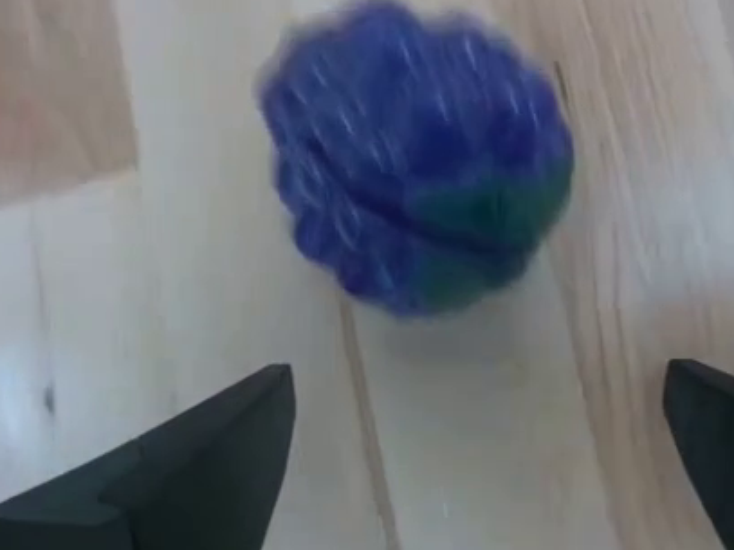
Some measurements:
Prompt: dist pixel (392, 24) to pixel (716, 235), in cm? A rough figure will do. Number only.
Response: 8

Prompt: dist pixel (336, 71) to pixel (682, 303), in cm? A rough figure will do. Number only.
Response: 8

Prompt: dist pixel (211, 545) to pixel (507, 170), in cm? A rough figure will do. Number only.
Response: 7

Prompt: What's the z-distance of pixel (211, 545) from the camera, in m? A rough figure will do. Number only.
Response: 0.08

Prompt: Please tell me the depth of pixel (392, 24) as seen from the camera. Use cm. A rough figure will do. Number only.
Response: 9

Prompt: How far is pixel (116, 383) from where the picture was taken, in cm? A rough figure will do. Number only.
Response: 14

